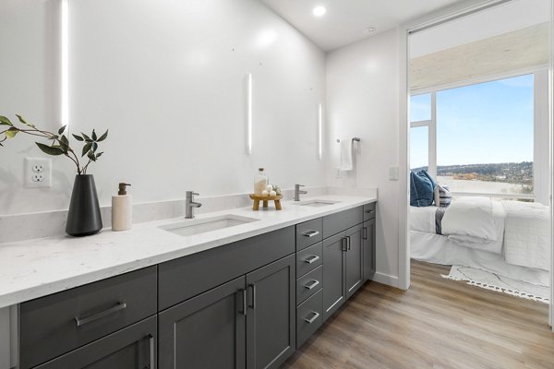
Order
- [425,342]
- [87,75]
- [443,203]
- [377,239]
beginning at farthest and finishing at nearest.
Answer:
[443,203] > [377,239] > [425,342] > [87,75]

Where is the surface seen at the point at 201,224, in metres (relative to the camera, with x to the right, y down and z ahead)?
(-0.44, 0.24, 1.49)

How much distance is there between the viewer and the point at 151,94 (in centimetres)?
140

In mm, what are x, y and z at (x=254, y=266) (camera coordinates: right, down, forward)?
(-106, 384, 1188)

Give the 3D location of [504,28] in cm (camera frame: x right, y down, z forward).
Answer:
(231, -159, 257)

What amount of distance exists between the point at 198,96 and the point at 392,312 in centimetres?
217

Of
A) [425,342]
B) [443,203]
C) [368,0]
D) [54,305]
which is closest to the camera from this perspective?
[54,305]

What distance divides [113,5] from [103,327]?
1.44 meters

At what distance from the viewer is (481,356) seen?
1526 mm

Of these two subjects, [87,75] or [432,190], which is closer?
[87,75]

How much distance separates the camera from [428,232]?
3.10 metres

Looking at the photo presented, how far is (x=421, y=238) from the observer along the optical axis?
124 inches

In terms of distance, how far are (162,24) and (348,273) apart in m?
2.13

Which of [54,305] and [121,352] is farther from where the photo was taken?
[121,352]

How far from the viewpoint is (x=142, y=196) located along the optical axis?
1360 mm

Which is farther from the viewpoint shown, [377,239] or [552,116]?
[377,239]

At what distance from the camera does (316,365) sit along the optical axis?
4.77ft

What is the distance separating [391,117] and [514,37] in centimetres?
196

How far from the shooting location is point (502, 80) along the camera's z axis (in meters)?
3.93

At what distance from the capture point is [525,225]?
2471mm

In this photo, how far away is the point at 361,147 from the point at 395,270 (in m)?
1.29

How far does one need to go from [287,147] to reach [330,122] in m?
0.84

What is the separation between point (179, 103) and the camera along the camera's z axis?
1527mm
